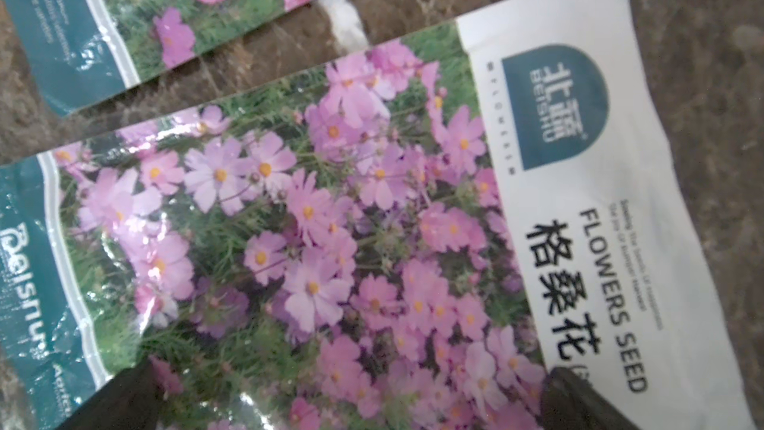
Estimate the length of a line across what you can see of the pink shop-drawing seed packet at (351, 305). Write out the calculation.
Real size: about 17.4 cm
Edge pixels: (28, 398), (685, 210)
Size in pixels = sqrt((685 - 28)^2 + (398 - 210)^2) = 683 px
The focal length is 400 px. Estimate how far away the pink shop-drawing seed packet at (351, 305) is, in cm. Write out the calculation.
Depth = focal length * real size / size in pixels = 400 * 17.4 / 683 = 10.2 cm
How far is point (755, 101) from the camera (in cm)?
9.8
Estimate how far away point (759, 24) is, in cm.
9.8
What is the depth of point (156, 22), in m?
0.10
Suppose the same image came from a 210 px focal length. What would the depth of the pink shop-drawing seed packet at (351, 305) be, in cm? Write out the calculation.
Depth = focal length * real size / size in pixels = 210 * 17.4 / 683 = 5.3 cm
